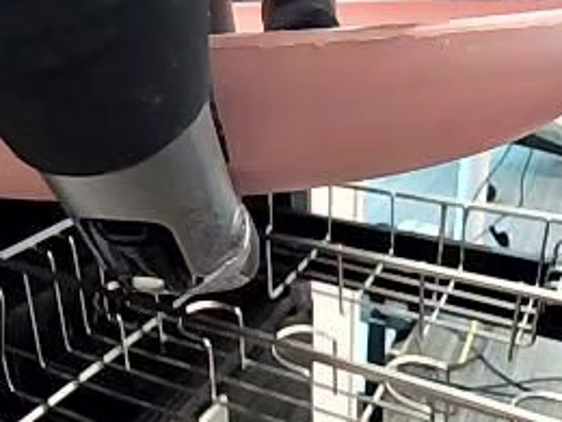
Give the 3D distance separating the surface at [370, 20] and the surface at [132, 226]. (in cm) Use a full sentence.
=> The straight-line distance between the surface at [370, 20] and the surface at [132, 226] is 14.9 centimetres.
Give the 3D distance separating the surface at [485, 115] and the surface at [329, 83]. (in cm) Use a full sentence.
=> The straight-line distance between the surface at [485, 115] and the surface at [329, 83] is 2.9 centimetres.
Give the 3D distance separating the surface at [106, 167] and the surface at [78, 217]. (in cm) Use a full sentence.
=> The straight-line distance between the surface at [106, 167] and the surface at [78, 217] is 1.6 centimetres.
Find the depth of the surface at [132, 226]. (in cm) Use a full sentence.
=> Seen from the camera, the surface at [132, 226] lies at a depth of 9.2 centimetres.
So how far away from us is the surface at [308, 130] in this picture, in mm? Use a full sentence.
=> The surface at [308, 130] sits 99 millimetres from the camera.
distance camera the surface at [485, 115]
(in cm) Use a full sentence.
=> The surface at [485, 115] lies at roughly 10.8 centimetres from the camera.
